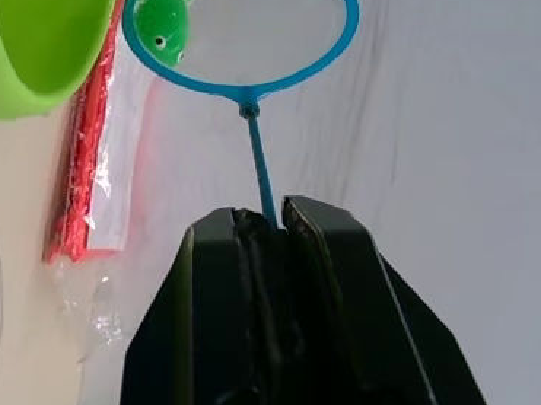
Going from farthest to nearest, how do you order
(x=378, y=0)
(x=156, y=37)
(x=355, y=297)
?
(x=378, y=0) → (x=156, y=37) → (x=355, y=297)

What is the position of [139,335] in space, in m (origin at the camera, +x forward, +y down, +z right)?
(0.065, 0.016, -0.015)

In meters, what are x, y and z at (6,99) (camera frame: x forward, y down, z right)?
(0.162, -0.030, -0.077)

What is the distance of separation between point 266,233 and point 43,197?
0.417m

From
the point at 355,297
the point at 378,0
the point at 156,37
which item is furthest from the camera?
the point at 378,0

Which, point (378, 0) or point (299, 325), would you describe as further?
point (378, 0)

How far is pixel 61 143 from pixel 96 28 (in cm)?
27.9

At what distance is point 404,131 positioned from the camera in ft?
2.185

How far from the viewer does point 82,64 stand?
0.208m

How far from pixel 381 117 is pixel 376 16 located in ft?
0.376

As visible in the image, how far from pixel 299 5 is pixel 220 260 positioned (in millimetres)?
145

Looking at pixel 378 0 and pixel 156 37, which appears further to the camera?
pixel 378 0

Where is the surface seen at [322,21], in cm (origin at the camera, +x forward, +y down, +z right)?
(19.3, -5.9, 1.7)

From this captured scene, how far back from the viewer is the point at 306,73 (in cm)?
18.0

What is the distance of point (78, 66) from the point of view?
8.15 inches

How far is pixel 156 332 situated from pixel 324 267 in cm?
2.1

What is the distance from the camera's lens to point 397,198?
0.665 meters

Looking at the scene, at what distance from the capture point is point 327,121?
0.676 metres

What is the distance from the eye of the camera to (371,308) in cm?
6.5

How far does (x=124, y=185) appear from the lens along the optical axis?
24.26 inches

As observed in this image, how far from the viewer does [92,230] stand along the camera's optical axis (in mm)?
521

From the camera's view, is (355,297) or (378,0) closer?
(355,297)

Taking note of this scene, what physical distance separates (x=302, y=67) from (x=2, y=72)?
8.9 cm
